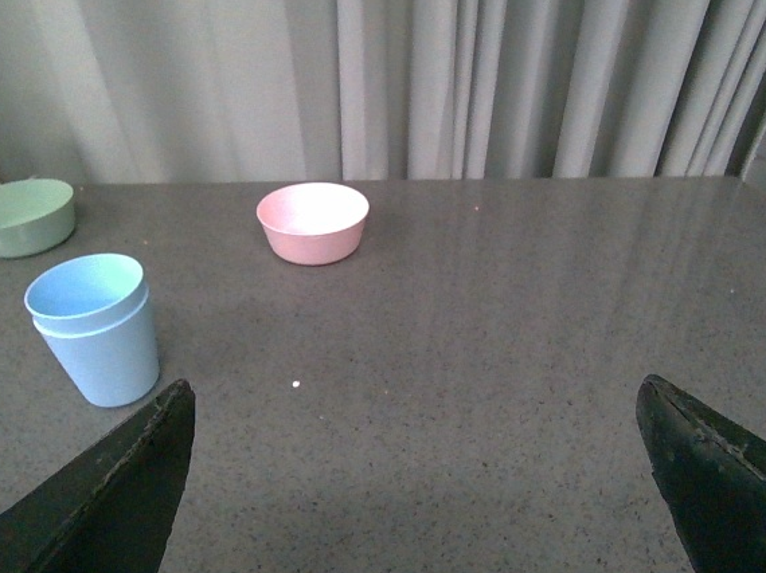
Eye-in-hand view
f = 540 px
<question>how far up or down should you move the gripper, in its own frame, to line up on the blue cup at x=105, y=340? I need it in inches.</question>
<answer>Down 6 inches</answer>
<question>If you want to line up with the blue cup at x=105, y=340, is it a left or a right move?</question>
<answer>Left</answer>
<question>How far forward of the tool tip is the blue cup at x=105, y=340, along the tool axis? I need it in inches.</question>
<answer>Approx. 8 inches</answer>
